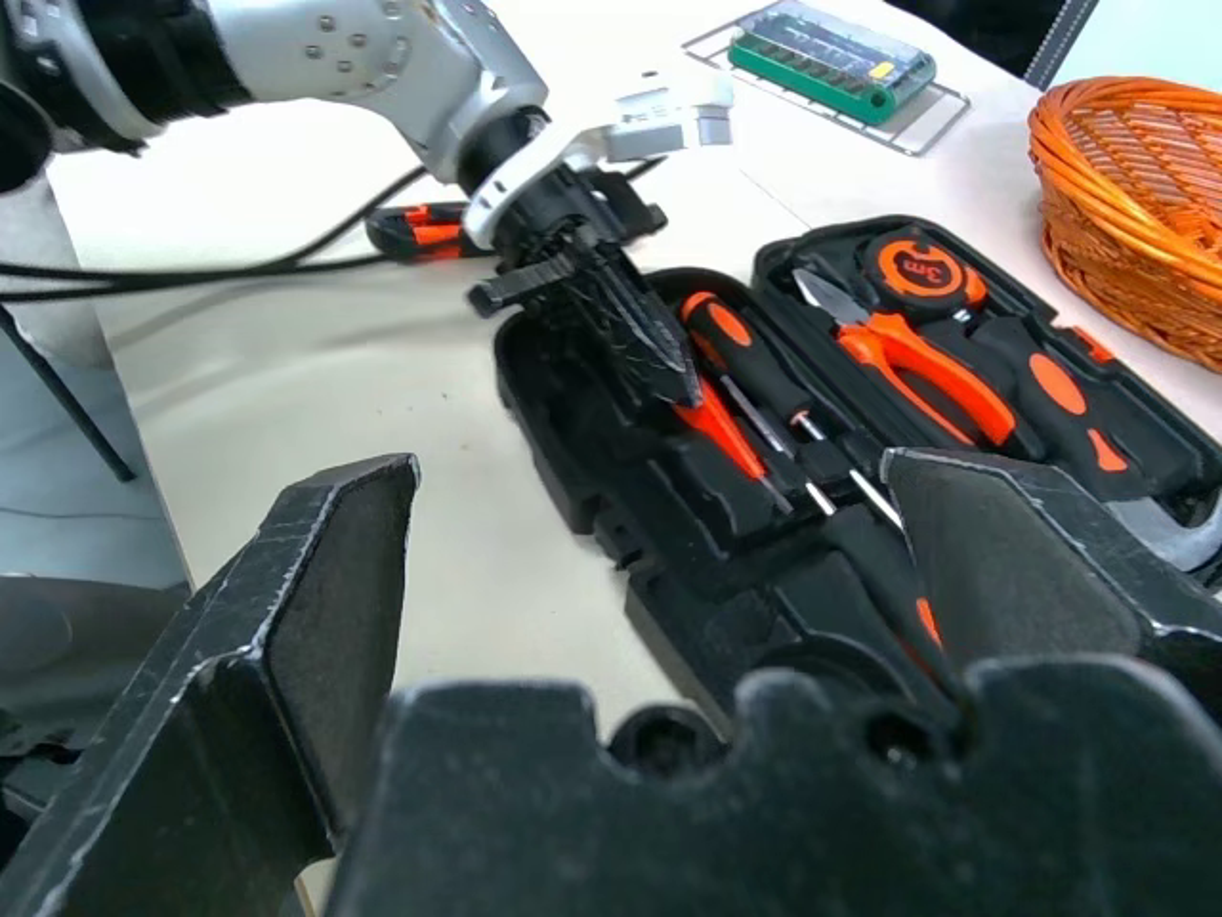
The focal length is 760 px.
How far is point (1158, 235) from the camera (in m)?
0.369
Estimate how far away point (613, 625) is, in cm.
26.5
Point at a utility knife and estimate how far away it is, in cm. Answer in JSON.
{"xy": [422, 228], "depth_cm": 36.9}
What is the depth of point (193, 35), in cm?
24.7
